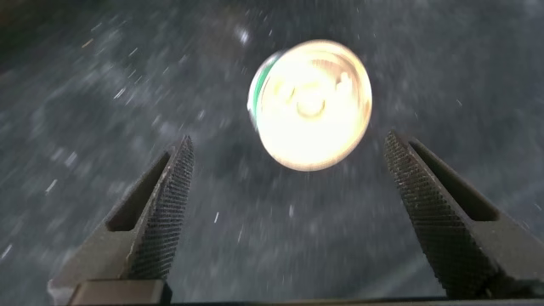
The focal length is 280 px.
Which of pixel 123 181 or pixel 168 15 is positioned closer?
pixel 168 15

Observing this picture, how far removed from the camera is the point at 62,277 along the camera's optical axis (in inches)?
2.59

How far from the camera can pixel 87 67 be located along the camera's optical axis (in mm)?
142

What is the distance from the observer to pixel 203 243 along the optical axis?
0.20 metres

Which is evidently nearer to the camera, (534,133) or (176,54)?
(176,54)

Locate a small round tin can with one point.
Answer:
(310, 104)

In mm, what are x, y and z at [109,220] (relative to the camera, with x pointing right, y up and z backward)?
(-46, -20, -80)

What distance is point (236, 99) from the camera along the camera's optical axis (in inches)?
6.65

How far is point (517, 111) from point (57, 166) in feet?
1.14

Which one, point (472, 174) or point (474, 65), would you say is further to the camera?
point (472, 174)

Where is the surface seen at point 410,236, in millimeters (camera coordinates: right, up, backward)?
(132, -78, -250)

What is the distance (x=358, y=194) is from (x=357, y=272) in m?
0.08

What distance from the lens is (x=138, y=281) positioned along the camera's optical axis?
0.06 m

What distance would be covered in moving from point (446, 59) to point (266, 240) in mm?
189

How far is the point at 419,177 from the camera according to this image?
0.10 m

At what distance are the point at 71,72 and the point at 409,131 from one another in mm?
224

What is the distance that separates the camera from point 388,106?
19.9cm

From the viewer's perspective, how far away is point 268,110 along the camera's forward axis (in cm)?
13.9
